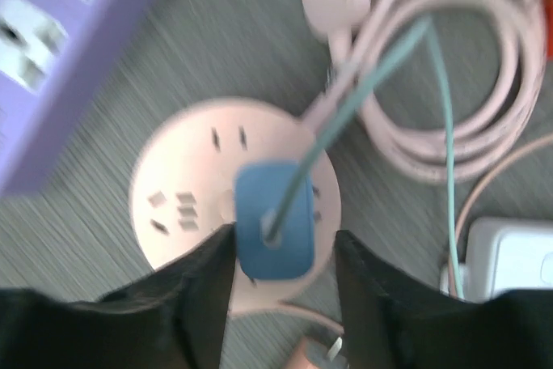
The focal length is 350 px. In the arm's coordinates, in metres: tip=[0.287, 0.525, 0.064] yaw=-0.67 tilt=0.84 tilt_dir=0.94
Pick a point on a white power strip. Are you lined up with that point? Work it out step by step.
White power strip: pixel (525, 254)
Going straight down, the gripper lands at: (284, 234)
Error right in the image ≈ 0.111 m
Error up in the image ≈ -0.010 m
Image right, in the arm's axes = (cos(yaw), sin(yaw)) = (cos(-0.67), sin(-0.67)) = (0.784, -0.621)
Image up, in the arm's axes = (-sin(yaw), cos(yaw)) = (0.621, 0.784)
Move = error right × image right + error up × image up = 0.111 × (0.784, -0.621) + (-0.010) × (0.621, 0.784) = (0.081, -0.077) m
Target = tip + move = (0.287, 0.525) + (0.081, -0.077) = (0.368, 0.448) m
Distance to move = √(0.081² + (-0.077)²) = 0.112 m
Lined up (within 0.02 m)? 0.112 ≥ 0.02, so no
